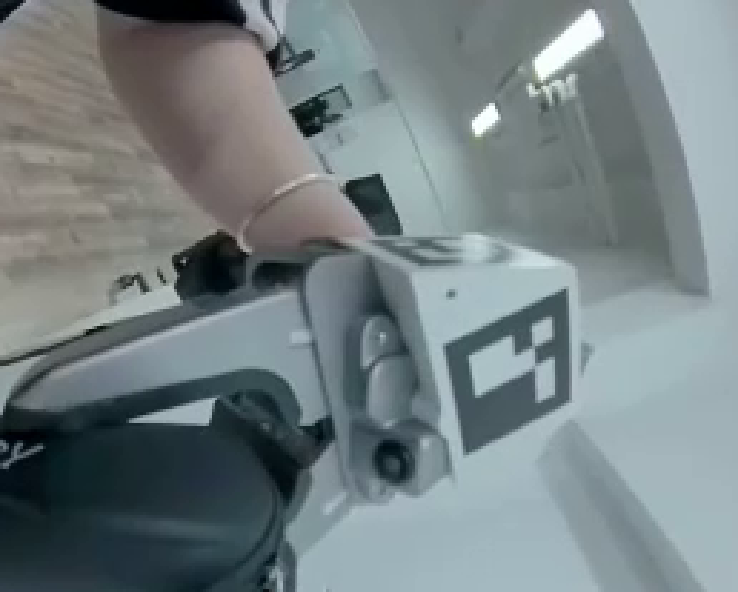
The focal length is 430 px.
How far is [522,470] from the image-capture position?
1.443m

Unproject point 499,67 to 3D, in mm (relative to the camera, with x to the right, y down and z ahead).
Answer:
(1480, -2560, 4770)

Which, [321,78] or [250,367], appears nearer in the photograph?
[250,367]

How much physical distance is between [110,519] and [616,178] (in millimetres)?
4281

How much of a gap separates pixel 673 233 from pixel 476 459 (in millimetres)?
1918

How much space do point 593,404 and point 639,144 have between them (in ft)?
8.766

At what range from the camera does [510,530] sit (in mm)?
1194

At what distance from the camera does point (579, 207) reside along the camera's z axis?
4172 millimetres

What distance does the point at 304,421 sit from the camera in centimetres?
15.4

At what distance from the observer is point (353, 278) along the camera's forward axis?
6.08 inches

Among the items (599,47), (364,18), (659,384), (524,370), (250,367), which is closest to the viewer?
(250,367)

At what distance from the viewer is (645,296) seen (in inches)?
65.55

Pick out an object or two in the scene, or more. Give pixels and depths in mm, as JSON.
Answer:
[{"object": "case", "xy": [67, 499], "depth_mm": 80}]

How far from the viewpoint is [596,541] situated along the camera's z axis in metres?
1.046

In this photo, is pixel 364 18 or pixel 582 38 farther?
pixel 364 18

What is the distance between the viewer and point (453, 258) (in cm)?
15.0

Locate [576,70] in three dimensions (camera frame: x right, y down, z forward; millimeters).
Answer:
(1735, -1902, 3472)

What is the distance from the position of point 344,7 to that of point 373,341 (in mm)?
6606
